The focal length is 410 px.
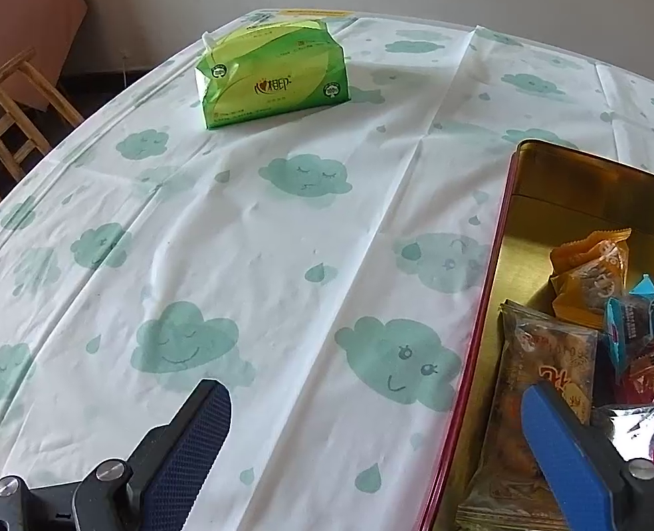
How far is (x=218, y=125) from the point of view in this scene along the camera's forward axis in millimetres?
355

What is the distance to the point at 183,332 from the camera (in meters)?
0.226

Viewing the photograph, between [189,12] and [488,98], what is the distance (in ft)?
5.125

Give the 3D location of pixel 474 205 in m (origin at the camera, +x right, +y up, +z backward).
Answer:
(0.099, 0.041, -0.262)

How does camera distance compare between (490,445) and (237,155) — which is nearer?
(490,445)

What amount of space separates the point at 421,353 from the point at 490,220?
10.8 centimetres

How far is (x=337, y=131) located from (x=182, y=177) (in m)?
0.133

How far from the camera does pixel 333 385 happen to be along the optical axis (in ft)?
0.645

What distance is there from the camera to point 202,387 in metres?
0.104

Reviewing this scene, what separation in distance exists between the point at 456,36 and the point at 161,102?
374 millimetres

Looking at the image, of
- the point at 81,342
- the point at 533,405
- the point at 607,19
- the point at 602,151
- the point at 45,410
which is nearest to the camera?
the point at 533,405

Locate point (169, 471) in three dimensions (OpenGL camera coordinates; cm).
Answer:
(-3.5, -4.3, -7.5)

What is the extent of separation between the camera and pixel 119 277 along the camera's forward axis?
26.0 centimetres

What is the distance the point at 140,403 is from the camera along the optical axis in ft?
0.660

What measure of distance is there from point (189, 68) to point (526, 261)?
46.5cm

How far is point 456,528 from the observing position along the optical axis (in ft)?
0.433

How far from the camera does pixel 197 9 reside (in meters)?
1.373

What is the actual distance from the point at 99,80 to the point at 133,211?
87.23 inches

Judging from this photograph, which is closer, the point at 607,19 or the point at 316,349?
the point at 316,349

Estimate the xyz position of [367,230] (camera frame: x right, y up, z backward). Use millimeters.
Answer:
(26, 22, -258)

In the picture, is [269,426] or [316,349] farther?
[316,349]

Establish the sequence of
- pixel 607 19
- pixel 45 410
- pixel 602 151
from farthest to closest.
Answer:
pixel 607 19
pixel 602 151
pixel 45 410

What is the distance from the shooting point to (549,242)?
0.234m
